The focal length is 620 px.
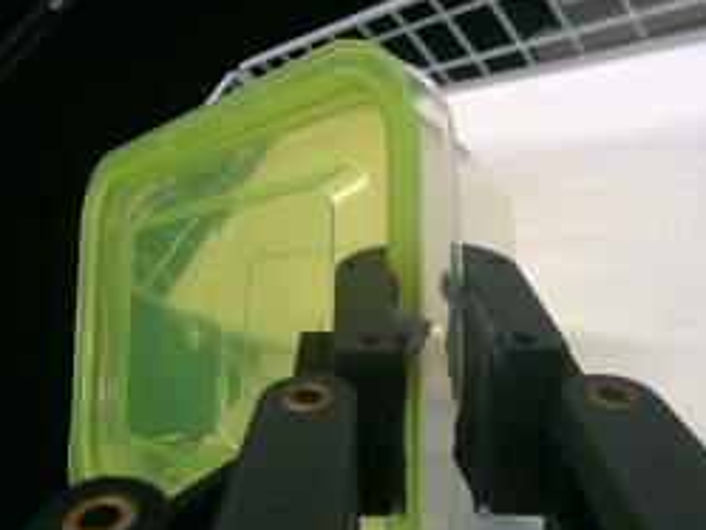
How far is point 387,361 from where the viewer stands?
79 mm

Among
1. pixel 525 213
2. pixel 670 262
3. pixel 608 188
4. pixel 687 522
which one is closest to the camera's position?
pixel 687 522

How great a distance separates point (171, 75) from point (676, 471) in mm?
1270

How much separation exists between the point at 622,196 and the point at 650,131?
1.05 inches

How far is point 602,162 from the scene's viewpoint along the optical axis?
0.20 metres

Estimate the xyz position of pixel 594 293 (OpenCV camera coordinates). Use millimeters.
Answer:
(70, 8, 176)

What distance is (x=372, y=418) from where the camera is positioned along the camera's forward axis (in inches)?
3.15

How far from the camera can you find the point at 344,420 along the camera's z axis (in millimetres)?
69

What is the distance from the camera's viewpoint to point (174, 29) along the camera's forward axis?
3.921ft

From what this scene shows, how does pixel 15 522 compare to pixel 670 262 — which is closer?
pixel 670 262

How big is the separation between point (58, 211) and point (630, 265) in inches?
44.81

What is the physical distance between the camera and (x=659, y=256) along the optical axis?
6.63 inches

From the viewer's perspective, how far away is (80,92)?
3.668ft

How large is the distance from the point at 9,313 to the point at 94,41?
51.1 centimetres

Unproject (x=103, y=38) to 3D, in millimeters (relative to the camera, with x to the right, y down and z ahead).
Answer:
(-453, -413, 1127)

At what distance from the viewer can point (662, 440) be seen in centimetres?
6.2

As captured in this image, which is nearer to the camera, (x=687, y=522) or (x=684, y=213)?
(x=687, y=522)

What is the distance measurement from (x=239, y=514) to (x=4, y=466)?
1.28 meters

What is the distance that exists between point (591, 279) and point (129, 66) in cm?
115.7

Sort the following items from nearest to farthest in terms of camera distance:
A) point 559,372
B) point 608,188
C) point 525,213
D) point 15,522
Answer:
point 559,372 < point 608,188 < point 525,213 < point 15,522

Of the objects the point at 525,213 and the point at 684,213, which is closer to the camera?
the point at 684,213

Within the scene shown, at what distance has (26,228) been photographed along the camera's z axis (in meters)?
1.10

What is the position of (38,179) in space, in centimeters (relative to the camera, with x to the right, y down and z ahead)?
(-55.6, -15.1, 110.0)
